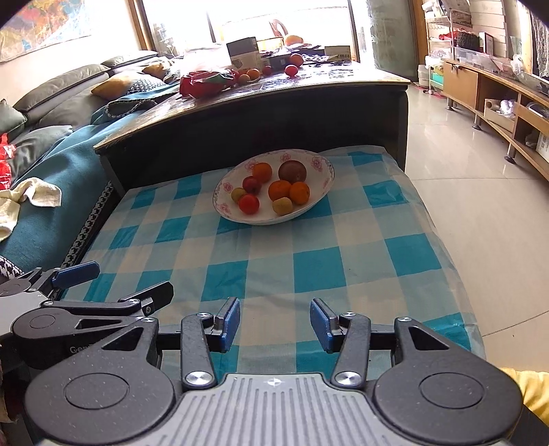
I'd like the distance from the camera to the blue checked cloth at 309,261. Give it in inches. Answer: Approximately 11.0 inches
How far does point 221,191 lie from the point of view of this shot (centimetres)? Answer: Approximately 37.4 centimetres
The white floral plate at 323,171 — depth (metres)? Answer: Approximately 0.354 metres
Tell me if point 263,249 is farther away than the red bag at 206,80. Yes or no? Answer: No
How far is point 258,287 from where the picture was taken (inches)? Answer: Approximately 10.7 inches
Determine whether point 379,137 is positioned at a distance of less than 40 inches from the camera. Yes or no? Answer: Yes
